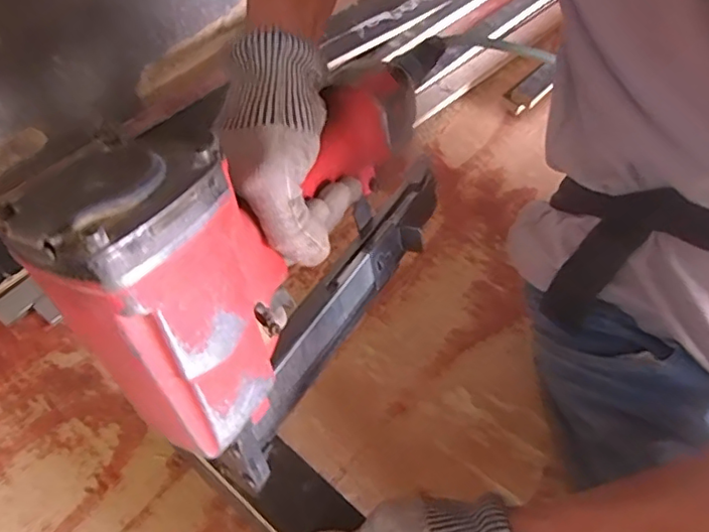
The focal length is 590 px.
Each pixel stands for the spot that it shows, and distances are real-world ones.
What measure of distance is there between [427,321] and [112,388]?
0.281 m

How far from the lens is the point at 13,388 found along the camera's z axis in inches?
18.42

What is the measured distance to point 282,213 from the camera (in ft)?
1.014

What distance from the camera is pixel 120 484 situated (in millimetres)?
434

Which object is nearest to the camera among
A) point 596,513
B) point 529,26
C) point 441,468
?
point 596,513

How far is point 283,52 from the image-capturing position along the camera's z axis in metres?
0.337

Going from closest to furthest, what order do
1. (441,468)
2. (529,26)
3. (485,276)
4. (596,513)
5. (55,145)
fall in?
(596,513) → (441,468) → (485,276) → (55,145) → (529,26)

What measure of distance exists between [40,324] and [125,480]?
165 mm

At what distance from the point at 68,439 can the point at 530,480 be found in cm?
36.2

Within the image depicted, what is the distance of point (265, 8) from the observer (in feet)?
1.100

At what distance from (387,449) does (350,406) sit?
0.045 metres

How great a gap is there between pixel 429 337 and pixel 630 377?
0.564 feet

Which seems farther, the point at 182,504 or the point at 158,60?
the point at 158,60

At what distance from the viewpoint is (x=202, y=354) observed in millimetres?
274

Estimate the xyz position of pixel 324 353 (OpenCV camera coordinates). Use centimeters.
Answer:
(-2.3, 6.7, 45.4)

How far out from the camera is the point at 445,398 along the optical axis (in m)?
0.502

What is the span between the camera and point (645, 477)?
310mm

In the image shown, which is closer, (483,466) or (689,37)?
(689,37)

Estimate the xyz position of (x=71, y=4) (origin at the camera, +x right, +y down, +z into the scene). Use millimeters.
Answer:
(-281, -259, 568)

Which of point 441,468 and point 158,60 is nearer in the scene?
point 441,468

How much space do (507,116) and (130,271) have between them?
0.603 m

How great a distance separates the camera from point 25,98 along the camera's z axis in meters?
0.582

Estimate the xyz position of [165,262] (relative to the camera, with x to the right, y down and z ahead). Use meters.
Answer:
(-0.077, -0.001, 0.235)
